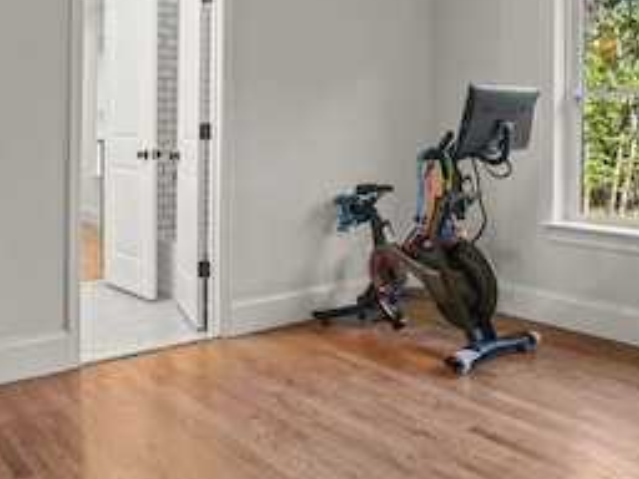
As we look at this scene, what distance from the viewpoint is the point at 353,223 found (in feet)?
15.6

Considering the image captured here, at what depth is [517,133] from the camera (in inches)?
155

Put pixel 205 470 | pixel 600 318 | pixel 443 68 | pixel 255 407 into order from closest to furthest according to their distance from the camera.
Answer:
pixel 205 470 < pixel 255 407 < pixel 600 318 < pixel 443 68

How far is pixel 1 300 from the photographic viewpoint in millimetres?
3680

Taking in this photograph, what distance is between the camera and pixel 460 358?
3.79m

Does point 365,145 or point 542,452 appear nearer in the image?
point 542,452

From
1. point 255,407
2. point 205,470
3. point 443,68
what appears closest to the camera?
point 205,470

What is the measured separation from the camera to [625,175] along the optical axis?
423 cm

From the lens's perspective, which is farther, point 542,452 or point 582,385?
point 582,385

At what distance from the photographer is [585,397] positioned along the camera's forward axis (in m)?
3.40

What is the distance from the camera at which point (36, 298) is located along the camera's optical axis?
377 cm

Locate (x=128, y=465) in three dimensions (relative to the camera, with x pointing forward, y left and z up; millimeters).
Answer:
(2857, 653, -767)

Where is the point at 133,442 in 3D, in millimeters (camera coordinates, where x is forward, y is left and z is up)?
(3045, 681, -738)

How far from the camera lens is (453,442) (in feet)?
9.74

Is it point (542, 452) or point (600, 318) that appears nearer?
point (542, 452)

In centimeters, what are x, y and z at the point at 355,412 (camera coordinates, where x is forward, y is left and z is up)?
(328, -16, -70)

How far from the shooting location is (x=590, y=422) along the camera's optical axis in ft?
10.3

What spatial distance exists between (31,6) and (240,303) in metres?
1.94

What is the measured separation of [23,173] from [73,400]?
1055mm

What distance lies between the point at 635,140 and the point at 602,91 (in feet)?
1.16

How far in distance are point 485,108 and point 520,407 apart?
57.4 inches

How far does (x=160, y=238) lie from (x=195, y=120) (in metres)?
1.18

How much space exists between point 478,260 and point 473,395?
813 millimetres
